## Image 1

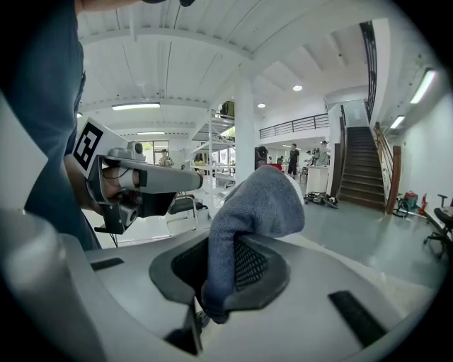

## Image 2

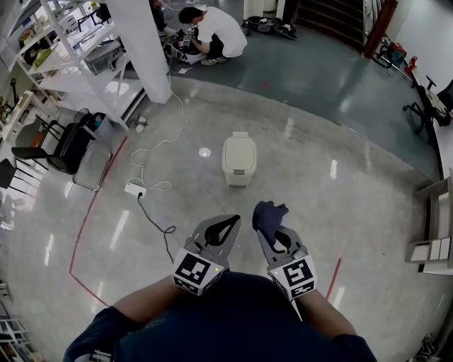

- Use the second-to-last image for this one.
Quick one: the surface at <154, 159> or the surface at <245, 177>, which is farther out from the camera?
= surface at <154, 159>
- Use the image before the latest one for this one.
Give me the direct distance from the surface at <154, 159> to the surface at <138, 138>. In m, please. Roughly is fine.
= 1.4
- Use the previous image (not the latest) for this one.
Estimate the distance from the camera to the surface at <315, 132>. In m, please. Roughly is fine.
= 4.9
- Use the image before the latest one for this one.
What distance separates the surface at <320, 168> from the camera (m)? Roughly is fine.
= 2.0
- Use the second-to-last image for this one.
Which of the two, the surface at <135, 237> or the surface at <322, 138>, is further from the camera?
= surface at <322, 138>
